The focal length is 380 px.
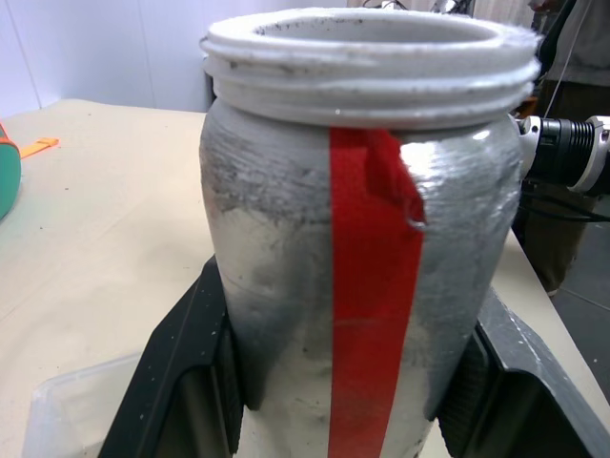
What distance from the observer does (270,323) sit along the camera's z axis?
57 mm

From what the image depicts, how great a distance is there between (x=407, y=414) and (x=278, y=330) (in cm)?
2.8

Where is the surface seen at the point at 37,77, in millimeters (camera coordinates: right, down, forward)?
(-465, -267, 644)

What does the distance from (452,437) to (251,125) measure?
0.211 feet

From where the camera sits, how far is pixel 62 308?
27.1 cm

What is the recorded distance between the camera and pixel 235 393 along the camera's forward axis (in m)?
0.067

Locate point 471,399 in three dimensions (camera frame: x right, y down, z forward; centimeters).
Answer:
(2.7, 2.8, 6.1)

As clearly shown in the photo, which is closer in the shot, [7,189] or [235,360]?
[235,360]

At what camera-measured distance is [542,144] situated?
0.302 metres

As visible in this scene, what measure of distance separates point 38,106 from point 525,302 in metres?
0.793

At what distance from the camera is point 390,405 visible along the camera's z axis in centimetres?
6.1

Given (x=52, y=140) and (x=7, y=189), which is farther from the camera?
(x=52, y=140)

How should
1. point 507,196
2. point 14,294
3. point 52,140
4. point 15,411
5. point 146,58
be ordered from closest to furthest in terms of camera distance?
point 507,196 < point 15,411 < point 14,294 < point 52,140 < point 146,58

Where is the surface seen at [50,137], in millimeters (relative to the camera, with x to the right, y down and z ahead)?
(-387, -142, 564)

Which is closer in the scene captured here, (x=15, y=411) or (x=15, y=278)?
(x=15, y=411)

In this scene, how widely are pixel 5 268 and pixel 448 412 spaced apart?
0.364 m

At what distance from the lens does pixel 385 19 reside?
68 millimetres

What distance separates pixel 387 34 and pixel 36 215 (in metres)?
0.420

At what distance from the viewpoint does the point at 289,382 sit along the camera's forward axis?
0.197 ft

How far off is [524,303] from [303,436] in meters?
0.287

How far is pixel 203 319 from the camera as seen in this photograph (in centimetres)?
6.4

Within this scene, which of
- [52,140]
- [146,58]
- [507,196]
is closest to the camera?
[507,196]

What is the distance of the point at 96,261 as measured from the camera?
12.54 inches
